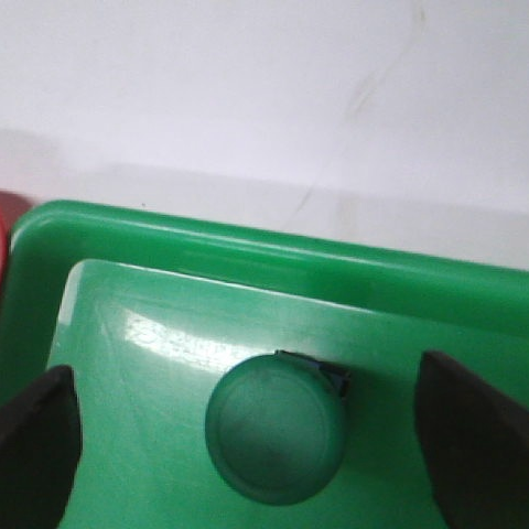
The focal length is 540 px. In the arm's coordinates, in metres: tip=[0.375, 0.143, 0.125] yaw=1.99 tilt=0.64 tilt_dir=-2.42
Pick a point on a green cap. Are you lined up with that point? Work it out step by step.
Green cap: pixel (278, 428)
Where the gripper would land, going straight down: (279, 398)
Error right in the image ≈ -0.001 m
Error up in the image ≈ -0.008 m
Image right, in the arm's axes = (cos(yaw), sin(yaw)) = (cos(1.99), sin(1.99)) = (-0.407, 0.913)
Image up, in the arm's axes = (-sin(yaw), cos(yaw)) = (-0.913, -0.407)
Move = error right × image right + error up × image up = -0.001 × (-0.407, 0.913) + (-0.008) × (-0.913, -0.407) = (0.008, 0.002) m
New position = tip + move = (0.375, 0.143) + (0.008, 0.002) = (0.383, 0.145) m
Distance to move = √(0.008² + 0.002²) = 0.008 m
Lined up (within 0.02 m)? 0.008 < 0.02, so yes
